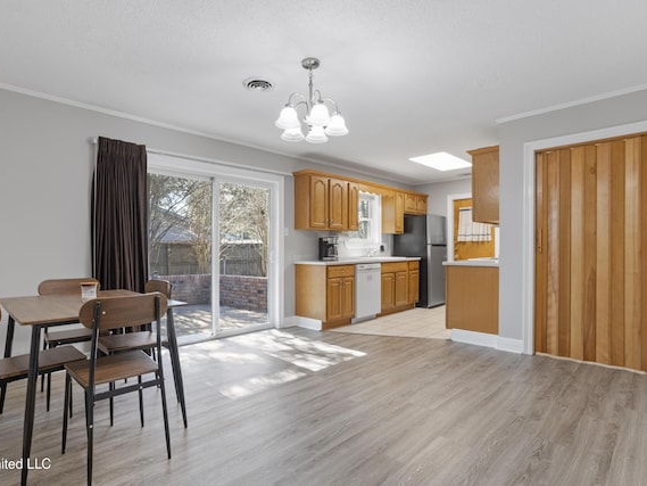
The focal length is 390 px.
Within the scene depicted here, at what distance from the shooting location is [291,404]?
8.96 ft

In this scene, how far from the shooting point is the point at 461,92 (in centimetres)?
340

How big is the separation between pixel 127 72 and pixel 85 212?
1.40 m

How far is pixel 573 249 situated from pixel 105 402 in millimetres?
4176

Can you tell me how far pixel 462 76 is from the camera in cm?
309

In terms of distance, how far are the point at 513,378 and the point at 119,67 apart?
12.9ft

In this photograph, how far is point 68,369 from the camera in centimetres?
206

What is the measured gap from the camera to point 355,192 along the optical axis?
243 inches

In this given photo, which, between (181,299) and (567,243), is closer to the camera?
(567,243)

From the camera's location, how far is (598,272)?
11.9 ft

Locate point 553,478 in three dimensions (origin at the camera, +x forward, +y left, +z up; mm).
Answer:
(1897, -1092, -1120)

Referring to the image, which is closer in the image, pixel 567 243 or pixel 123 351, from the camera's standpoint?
pixel 123 351

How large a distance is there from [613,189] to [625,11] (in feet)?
5.74

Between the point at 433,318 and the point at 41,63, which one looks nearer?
the point at 41,63

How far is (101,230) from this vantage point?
3.61 meters

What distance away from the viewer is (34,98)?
3314 mm

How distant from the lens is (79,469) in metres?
1.92

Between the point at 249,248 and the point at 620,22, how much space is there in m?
4.11

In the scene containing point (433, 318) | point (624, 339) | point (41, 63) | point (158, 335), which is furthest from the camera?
point (433, 318)

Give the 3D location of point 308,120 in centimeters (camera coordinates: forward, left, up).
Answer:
(264, 10, 82)

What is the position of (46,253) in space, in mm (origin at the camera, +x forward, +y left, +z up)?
(3374, 2420, -89)

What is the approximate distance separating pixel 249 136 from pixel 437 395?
11.1 feet

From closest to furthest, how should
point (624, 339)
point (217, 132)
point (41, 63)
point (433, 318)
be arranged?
point (41, 63), point (624, 339), point (217, 132), point (433, 318)
